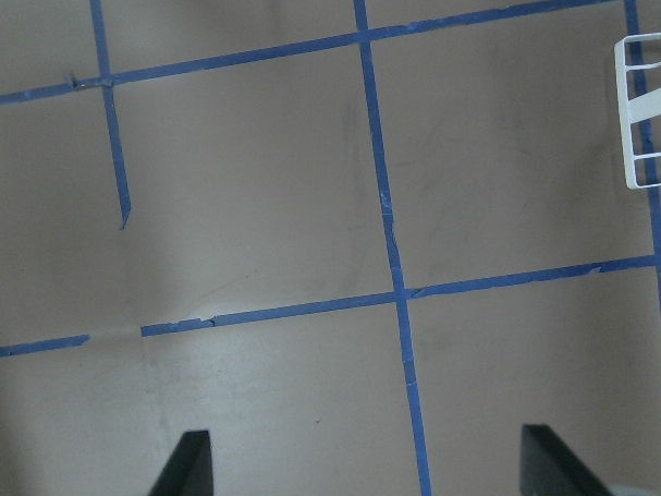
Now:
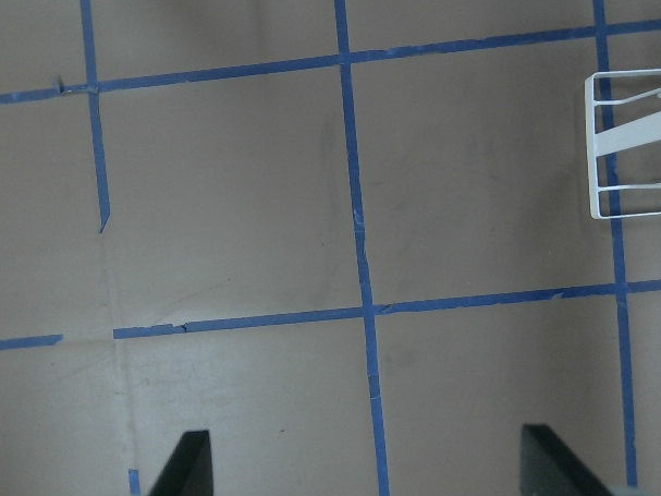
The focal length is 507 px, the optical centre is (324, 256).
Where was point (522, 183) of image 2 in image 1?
[553, 156]
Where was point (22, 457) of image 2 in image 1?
[54, 460]
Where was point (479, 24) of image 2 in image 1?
out of view
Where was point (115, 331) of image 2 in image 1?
[143, 329]
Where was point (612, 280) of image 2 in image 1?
[651, 252]
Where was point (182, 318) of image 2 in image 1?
[210, 312]
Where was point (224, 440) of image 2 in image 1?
[259, 434]
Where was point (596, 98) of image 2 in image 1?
[627, 63]
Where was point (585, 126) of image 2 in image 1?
[617, 93]
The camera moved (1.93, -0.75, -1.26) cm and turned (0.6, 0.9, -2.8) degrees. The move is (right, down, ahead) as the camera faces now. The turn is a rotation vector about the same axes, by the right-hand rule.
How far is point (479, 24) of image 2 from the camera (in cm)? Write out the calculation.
Same point in image 1: out of view, so can't triangulate
Depth by eye ≈ 47.0 cm
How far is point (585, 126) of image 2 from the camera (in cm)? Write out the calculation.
Same point in image 1: (617, 93)
Lens distortion: small
Corrected for the turn = (617, 93) rotated by (-0.6, -0.9, 2.8) degrees = (613, 114)
Parallax in x = 613 - 585 = 28 px
Pixels from centre = 613 - 324 = 289 px
Depth = (focal length * move right - pixels from centre * move ahead) / parallax = (507 * 1.93 - 289 * (-1.26)) / 28 = (978.51 - (-364.14)) / 28 = 1342.65 / 28 = 48.0 cm
